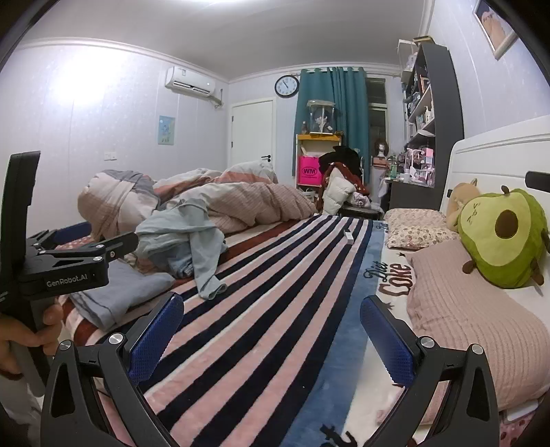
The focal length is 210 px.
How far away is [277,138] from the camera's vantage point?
3.20m

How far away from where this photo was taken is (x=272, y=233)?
39.66 inches

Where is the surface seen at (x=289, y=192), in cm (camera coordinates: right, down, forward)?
(10.6, -22.6, 113.0)

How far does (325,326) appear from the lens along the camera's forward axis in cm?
40.1

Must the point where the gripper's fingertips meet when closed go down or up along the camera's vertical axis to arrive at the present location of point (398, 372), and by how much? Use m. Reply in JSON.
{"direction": "down", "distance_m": 0.023}

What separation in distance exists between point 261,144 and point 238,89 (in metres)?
1.23

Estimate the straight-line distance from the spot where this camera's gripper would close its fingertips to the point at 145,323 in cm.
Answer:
7.7

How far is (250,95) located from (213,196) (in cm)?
322.7

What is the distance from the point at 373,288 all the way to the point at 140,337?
23.14 inches

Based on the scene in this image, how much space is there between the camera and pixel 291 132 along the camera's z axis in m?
3.06

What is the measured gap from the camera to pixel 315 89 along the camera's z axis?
260.0cm

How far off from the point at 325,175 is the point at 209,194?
5.176ft

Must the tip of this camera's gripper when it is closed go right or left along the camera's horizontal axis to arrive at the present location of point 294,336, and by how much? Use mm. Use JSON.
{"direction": "right", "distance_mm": 47}

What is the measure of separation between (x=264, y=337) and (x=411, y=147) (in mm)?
2780

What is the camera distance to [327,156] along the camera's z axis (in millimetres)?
2192

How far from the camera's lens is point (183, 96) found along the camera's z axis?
2456 millimetres

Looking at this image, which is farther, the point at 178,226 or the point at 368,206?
the point at 368,206

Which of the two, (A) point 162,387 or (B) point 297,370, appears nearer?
(A) point 162,387

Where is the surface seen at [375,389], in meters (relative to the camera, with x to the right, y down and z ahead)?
(0.166, 0.244, 0.232)

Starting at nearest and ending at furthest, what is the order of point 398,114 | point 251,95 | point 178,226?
1. point 178,226
2. point 398,114
3. point 251,95

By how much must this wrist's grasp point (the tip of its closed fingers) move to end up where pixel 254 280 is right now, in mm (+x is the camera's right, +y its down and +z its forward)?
(-45, 94, 457)

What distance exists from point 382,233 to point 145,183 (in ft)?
3.78

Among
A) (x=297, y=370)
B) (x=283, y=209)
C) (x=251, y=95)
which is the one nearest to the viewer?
(x=297, y=370)

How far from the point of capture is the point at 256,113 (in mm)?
3222

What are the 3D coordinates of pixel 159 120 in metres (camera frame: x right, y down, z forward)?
(-1.478, -1.517, 2.244)

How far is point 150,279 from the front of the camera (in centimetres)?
44.6

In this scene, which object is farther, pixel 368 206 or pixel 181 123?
pixel 181 123
